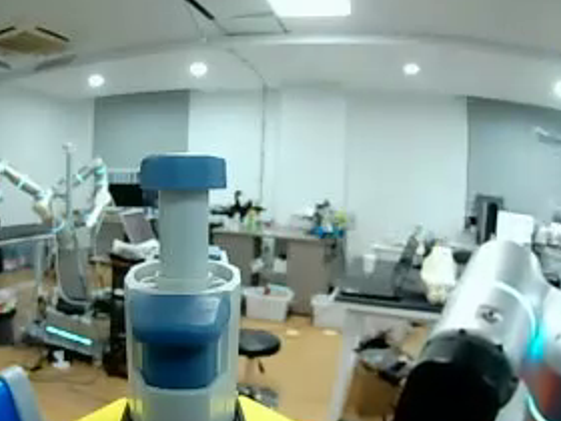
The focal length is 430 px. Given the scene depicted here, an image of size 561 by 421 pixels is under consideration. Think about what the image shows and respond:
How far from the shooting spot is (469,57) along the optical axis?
11.585ft

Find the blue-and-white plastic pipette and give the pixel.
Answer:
[179, 323]

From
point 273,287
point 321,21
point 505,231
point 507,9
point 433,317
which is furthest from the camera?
point 505,231

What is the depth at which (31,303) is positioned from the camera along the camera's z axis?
3173mm

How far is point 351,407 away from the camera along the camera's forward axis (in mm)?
2227

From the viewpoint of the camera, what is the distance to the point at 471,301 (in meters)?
0.342

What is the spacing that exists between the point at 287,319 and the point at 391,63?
2705 millimetres

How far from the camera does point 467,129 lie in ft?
16.259

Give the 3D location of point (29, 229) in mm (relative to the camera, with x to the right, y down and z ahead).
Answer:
(-2062, 137, 3082)

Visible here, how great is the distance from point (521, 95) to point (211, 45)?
363.5 centimetres

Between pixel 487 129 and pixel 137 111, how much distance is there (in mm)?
4830

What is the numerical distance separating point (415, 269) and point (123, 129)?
4.879 meters

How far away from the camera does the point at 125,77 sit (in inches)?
191.69

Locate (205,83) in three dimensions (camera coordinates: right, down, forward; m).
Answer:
(-0.922, -1.668, 5.331)

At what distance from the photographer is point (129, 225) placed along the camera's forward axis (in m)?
2.480

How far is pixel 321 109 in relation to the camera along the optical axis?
5103 mm

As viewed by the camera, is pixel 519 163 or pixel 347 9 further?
pixel 519 163

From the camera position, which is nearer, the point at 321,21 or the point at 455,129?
the point at 321,21
